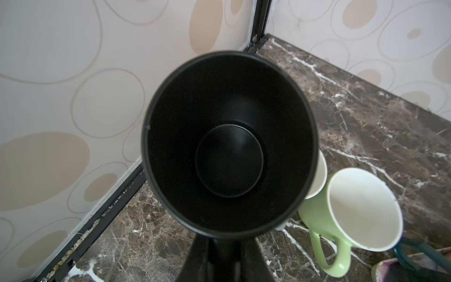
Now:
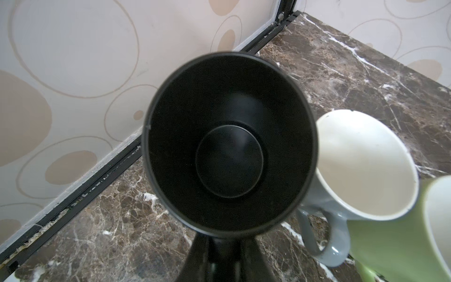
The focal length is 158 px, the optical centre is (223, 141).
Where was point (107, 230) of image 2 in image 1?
[135, 229]
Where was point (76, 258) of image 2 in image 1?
[116, 250]
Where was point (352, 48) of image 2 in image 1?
[312, 65]
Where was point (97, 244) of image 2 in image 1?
[130, 240]
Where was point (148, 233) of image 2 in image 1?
[165, 228]
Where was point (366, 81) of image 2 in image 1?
[322, 93]
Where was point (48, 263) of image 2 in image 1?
[98, 256]
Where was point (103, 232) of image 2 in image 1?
[133, 231]
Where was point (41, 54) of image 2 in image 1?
[86, 117]
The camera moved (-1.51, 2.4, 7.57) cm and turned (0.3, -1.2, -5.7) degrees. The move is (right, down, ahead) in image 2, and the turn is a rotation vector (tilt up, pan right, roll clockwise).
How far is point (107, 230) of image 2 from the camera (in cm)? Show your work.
Match in image 1: (135, 229)
Lens distortion: small, but non-square pixels can throw off triangulation
Depth ≈ 18.2 cm
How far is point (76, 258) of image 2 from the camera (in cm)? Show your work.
Match in image 1: (116, 250)
Lens distortion: small, but non-square pixels can throw off triangulation
Depth ≈ 17.1 cm
